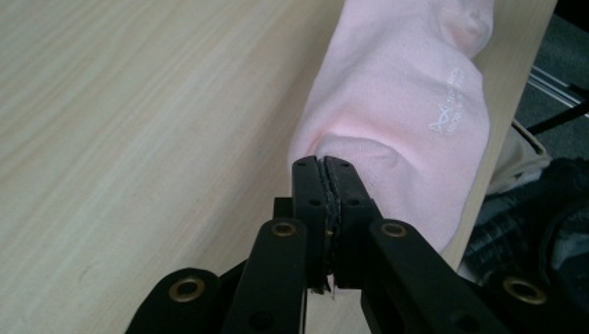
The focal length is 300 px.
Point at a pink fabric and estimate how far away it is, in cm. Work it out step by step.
Pixel: (409, 105)
Endpoints: (320, 72), (488, 134)
Size in pixels = √((488 − 320)² + (134 − 72)²) = 179 px
Physical size ≈ 7.2 cm
Distance from the camera = focal length × physical size ÷ size in pixels = 300 × 7.2 ÷ 179 = 12.1 cm
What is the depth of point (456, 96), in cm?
11.8
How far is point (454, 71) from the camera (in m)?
0.125
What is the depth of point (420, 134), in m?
0.113
